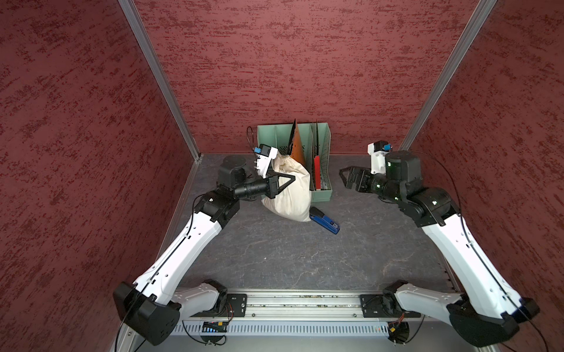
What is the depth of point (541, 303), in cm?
56.9
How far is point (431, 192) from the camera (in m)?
0.446
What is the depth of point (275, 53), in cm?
83.9
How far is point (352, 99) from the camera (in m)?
0.996
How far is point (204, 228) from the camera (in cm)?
46.4
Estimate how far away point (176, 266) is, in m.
0.416
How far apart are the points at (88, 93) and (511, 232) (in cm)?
130.0
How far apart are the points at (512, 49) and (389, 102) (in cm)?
41.6
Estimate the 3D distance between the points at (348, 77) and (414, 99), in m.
0.350
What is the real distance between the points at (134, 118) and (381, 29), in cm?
95.5
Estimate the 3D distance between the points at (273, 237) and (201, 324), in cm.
38.3
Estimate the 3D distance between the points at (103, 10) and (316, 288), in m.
1.153
